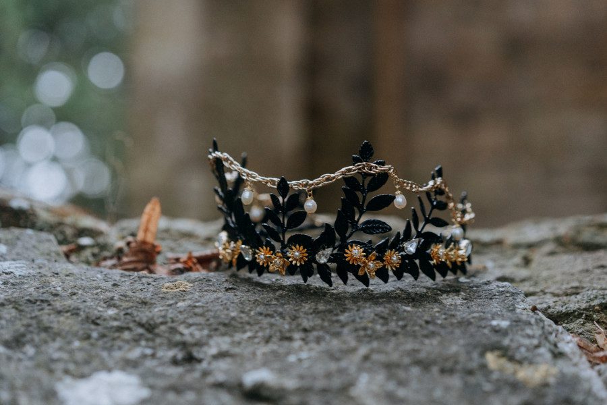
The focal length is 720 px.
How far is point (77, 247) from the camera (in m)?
0.48
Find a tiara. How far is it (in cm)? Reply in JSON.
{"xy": [348, 229], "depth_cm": 41.9}
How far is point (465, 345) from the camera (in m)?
0.32
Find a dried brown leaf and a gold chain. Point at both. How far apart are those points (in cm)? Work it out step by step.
Dried brown leaf: at (150, 222), depth ≈ 45.3 cm
Gold chain: at (340, 175), depth ≈ 39.9 cm
Offset in the image plane ≈ 11.9 cm
Depth offset = 45.3 - 39.9 = 5.4 cm
Straight-line distance = √(offset in the image plane² + depth offset²) = √(11.9² + 5.4²) = 13.1 cm
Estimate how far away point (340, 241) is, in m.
0.40
